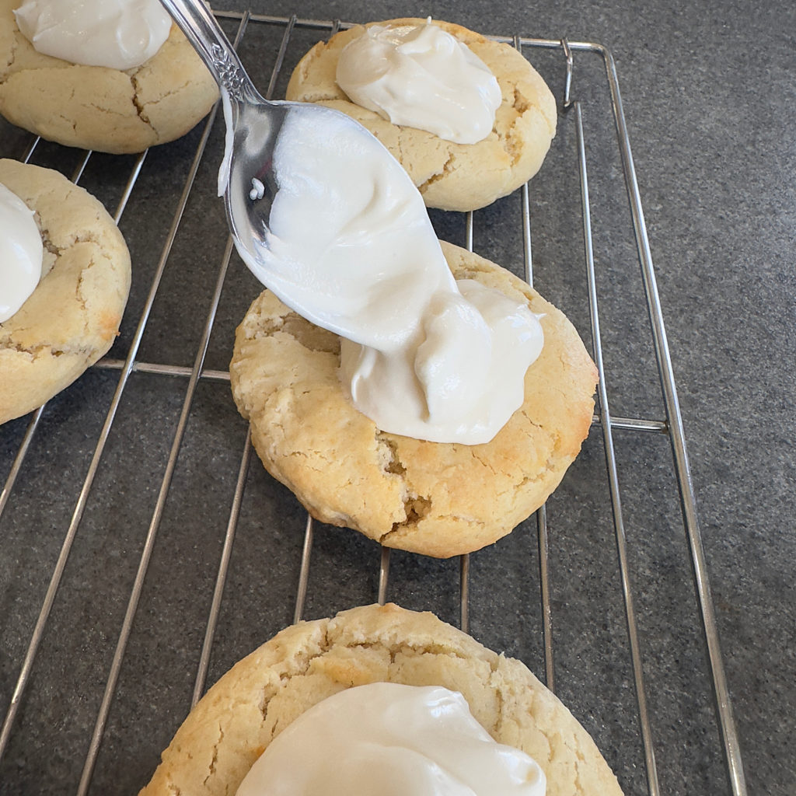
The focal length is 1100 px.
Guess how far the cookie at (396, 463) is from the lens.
265 millimetres from the camera.
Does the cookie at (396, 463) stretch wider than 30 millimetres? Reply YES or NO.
YES.
